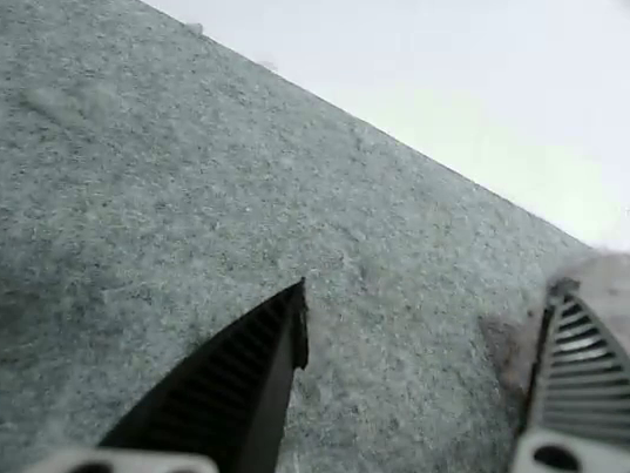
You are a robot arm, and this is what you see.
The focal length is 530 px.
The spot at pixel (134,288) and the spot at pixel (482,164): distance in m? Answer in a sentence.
The segment joining the spot at pixel (134,288) and the spot at pixel (482,164) has a length of 0.37 m.
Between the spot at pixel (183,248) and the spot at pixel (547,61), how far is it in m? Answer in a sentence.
A string stretched from the spot at pixel (547,61) to the spot at pixel (183,248) would measure 0.35 m.
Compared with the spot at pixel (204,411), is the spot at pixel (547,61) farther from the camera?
yes
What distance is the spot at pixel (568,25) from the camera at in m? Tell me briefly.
The spot at pixel (568,25) sits 0.41 m from the camera.
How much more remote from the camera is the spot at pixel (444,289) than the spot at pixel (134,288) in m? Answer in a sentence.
The distance from the camera to the spot at pixel (444,289) exceeds that to the spot at pixel (134,288) by 0.13 m.
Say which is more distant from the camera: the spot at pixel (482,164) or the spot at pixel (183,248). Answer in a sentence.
Looking at the spot at pixel (482,164) and the spot at pixel (183,248), the one further back is the spot at pixel (482,164).
